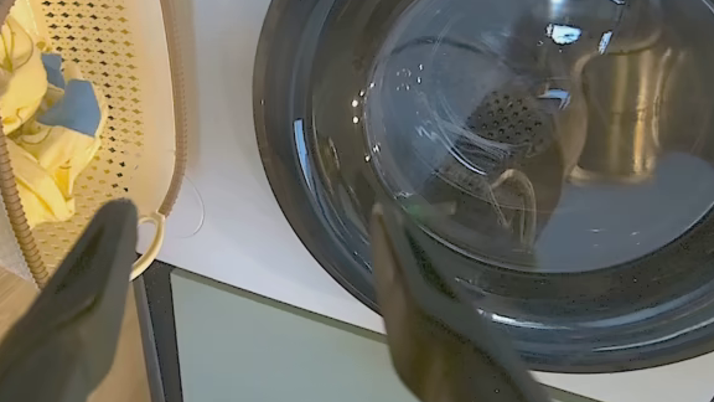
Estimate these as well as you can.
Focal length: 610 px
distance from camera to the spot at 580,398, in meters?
Roughly 0.699 meters
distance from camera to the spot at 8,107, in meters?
Roughly 0.429 meters
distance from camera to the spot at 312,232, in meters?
Roughly 0.628 meters
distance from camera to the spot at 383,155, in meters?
Roughly 0.603 meters
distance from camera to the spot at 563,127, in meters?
Roughly 0.554 meters
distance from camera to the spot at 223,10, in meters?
Roughly 0.571 meters
